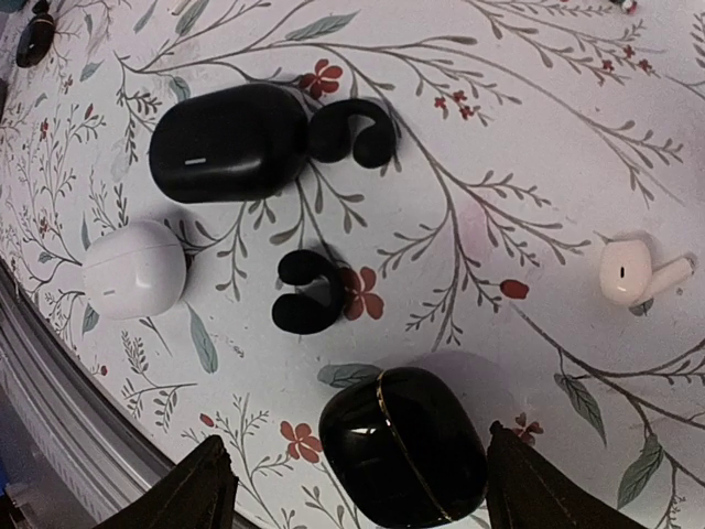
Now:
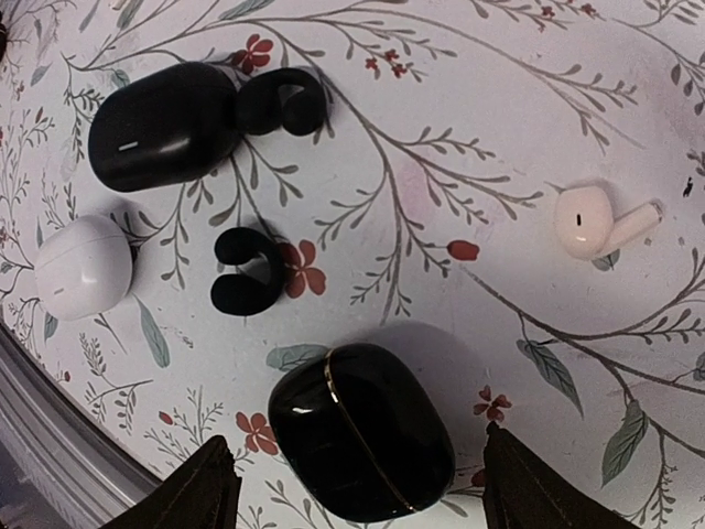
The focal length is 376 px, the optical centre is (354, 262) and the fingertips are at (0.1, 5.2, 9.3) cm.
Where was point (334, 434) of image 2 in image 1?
[382, 449]
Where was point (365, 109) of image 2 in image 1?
[432, 147]
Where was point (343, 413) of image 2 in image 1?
[392, 431]
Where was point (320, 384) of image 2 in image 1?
[371, 402]
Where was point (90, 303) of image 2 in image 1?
[141, 307]
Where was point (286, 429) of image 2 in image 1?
[335, 441]
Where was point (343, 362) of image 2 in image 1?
[394, 384]
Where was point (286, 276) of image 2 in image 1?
[346, 299]
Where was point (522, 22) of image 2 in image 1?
[584, 74]
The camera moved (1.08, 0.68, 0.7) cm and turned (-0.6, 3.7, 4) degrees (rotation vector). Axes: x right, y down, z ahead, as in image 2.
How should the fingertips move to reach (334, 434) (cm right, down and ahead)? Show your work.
Match in image 1: (382, 449)
Lens distortion: too large to triangulate
Estimated depth ≈ 7.6 cm
Right of the camera ≈ -0.4 cm
Down from the camera ≈ 3.7 cm
Offset = (right, down, depth) − fingertips = (-0.4, 3.7, 7.6) − (0.1, 5.2, 9.3) = (-0.5, -1.5, -1.7) cm
Between the fingers? no
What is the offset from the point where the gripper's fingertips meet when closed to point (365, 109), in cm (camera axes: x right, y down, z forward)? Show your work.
Match in image 1: (432, 147)
Lens distortion: too large to triangulate
Estimated depth ≈ 10.0 cm
Right of the camera ≈ 0.3 cm
Down from the camera ≈ -4.3 cm
Offset = (right, down, depth) − fingertips = (0.3, -4.3, 10.0) − (0.1, 5.2, 9.3) = (0.2, -9.5, 0.7) cm
Between the fingers? no
